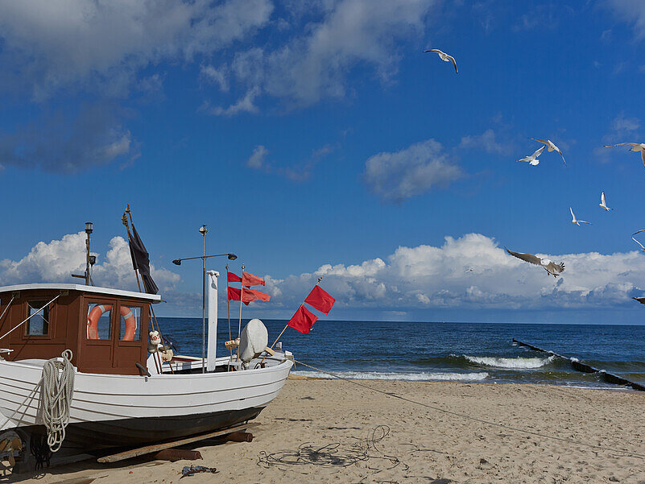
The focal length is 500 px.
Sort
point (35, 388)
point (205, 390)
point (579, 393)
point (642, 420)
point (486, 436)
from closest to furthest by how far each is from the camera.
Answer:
1. point (35, 388)
2. point (205, 390)
3. point (486, 436)
4. point (642, 420)
5. point (579, 393)

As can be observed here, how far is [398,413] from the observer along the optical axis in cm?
1252

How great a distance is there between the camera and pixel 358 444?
891cm

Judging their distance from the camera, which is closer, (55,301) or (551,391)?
(55,301)

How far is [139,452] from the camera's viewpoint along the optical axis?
7.52 meters

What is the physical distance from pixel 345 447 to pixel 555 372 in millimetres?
24337

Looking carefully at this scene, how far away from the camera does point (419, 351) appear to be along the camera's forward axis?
43.3 m

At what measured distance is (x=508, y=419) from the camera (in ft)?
39.4

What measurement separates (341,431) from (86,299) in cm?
573

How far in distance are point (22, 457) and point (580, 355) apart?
44.1 metres

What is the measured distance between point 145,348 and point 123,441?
1418 millimetres

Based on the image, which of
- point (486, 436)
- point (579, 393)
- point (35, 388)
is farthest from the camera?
point (579, 393)

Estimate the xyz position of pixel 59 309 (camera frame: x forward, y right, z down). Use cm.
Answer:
(719, -384, 100)

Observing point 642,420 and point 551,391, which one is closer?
point 642,420

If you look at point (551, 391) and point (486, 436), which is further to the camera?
point (551, 391)

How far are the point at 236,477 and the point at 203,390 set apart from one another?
4.97 ft

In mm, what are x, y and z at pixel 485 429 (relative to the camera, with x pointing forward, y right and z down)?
(10399, 3406, 3935)

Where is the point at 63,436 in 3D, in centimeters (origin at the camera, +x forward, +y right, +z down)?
(648, -343, 259)

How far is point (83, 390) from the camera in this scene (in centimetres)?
669

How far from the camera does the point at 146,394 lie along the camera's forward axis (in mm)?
7219

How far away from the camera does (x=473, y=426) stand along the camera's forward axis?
10.7 meters

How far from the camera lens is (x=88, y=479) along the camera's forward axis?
6774 millimetres

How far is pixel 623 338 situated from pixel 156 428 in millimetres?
81234
